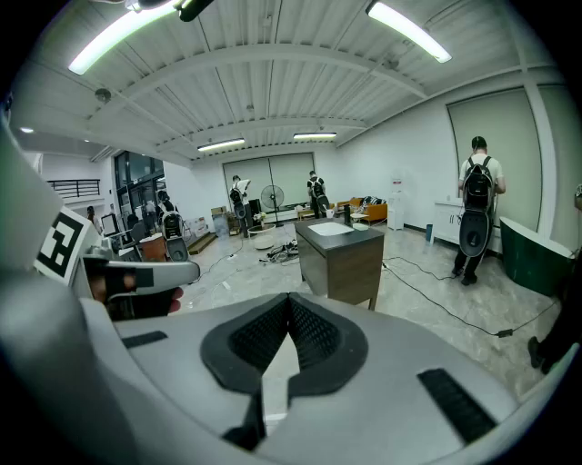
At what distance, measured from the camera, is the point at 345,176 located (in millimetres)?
4907

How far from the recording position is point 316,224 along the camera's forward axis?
54.72 inches

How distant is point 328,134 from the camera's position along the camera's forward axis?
3.20 metres

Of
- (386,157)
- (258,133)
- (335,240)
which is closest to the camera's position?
(335,240)

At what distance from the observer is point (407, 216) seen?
8.754 ft

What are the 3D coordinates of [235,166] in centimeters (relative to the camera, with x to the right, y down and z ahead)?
(-207.2, -228.2, 470.2)

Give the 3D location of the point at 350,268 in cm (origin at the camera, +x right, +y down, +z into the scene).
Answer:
(40.6, 27.7, 85.5)

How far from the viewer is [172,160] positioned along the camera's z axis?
3189mm

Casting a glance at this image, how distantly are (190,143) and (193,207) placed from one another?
277.1 cm

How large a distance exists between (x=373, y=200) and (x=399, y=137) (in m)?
1.75

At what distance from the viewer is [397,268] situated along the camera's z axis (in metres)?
1.51

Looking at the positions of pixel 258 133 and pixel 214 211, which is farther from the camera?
pixel 214 211

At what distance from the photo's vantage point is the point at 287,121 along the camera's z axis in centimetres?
273.5

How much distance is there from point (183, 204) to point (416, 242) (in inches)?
280.39

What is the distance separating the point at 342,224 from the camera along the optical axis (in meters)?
1.23

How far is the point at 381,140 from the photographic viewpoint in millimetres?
2864

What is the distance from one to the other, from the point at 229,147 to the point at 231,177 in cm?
111.7

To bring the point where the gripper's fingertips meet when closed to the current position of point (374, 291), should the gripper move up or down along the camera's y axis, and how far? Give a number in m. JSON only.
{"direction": "down", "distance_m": 0.478}

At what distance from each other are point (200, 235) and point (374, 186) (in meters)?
5.78

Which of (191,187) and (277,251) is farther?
(191,187)

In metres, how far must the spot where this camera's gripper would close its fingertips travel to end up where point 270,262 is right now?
2.22

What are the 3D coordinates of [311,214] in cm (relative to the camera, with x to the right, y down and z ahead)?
(77.5, -45.5, 492.9)

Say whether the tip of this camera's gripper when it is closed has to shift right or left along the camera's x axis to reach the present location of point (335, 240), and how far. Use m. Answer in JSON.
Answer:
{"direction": "right", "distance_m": 0.305}

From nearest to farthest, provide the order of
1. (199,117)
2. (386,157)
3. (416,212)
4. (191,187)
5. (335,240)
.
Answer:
(335,240) < (199,117) < (416,212) < (386,157) < (191,187)

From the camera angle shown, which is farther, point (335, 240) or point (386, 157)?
point (386, 157)

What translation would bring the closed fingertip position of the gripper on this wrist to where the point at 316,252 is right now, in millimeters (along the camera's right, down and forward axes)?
(192, 126, 857)

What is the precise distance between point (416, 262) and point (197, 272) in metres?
2.38
